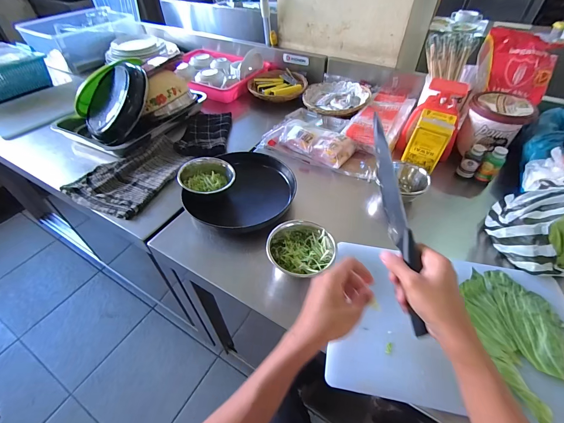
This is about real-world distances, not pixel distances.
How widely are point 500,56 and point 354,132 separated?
0.387 m

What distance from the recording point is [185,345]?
116.0 centimetres

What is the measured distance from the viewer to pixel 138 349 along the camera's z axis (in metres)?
1.187

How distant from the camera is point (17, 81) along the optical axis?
3.035 feet

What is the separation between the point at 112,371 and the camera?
1.137 m

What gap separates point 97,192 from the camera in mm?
588

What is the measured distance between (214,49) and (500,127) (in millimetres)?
1048

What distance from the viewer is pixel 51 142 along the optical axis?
29.58 inches

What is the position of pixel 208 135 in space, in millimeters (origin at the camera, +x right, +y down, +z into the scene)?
(-194, -200, 728)

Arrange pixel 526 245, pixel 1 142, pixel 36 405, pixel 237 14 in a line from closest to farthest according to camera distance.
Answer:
pixel 526 245, pixel 1 142, pixel 36 405, pixel 237 14

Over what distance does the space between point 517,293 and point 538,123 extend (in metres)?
0.428

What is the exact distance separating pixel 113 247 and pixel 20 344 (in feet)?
1.779

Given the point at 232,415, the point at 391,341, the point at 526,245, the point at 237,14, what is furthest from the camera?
the point at 237,14

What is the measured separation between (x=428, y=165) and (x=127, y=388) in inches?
52.06

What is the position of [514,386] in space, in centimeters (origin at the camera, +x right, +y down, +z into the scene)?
(27.5, 20.7, 32.5)

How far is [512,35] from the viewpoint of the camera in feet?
2.121

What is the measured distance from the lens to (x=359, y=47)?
851 millimetres

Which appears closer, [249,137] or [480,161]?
[480,161]

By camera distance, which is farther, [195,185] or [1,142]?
[1,142]

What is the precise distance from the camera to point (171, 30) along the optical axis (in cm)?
120.9

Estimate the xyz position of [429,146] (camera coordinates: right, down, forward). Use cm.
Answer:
(31.1, -13.6, 58.0)

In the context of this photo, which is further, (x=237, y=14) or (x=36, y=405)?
(x=237, y=14)

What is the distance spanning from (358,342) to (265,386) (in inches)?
6.06
